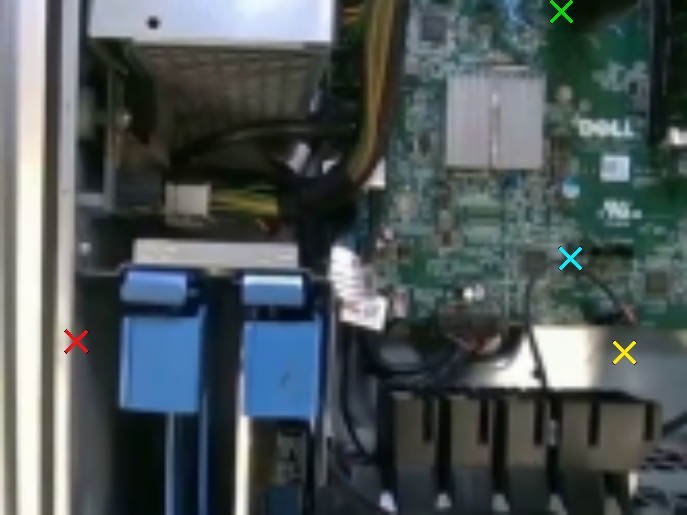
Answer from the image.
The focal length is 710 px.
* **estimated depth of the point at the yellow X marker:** 36.4 cm.
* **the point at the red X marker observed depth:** 17.6 cm.
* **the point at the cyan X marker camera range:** 34.7 cm.
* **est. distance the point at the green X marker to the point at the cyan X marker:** 11.4 cm.
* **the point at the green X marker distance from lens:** 34.6 cm.
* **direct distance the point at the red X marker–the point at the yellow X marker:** 28.0 cm.
